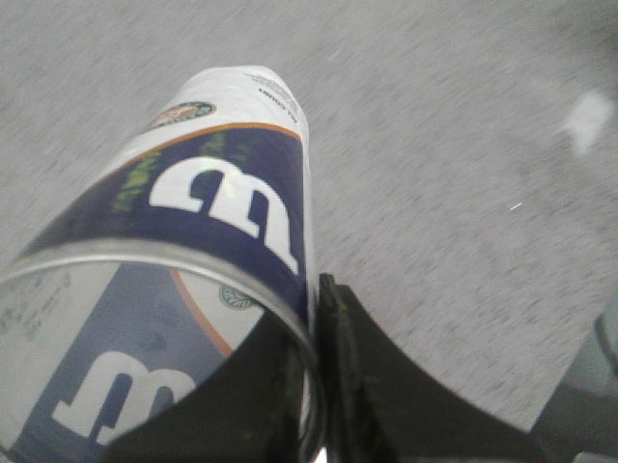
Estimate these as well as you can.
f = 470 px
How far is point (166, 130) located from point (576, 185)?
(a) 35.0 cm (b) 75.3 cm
(a)
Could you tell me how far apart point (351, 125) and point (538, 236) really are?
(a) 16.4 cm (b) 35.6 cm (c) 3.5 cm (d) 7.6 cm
(a)
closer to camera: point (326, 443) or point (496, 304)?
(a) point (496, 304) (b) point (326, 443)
(b)
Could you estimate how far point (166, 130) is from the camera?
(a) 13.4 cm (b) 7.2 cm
(a)
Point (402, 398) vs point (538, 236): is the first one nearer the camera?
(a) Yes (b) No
(a)
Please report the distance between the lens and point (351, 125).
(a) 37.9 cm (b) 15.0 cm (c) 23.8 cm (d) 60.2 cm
(a)
